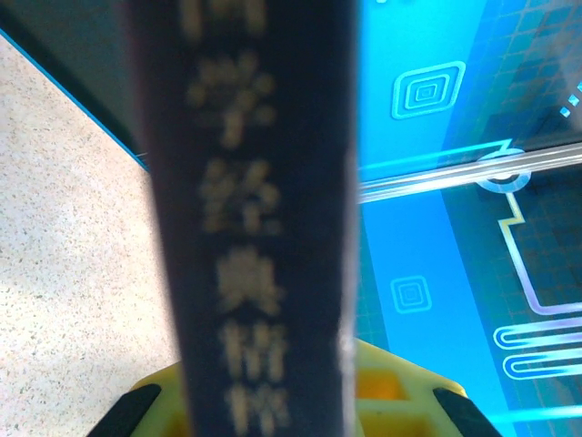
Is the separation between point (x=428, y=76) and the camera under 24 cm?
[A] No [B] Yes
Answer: [A]
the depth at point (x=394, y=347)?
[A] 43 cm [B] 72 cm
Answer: [B]
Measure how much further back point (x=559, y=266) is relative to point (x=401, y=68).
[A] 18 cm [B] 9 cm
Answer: [A]
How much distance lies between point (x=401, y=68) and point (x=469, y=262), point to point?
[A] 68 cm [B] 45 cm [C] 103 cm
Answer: [B]
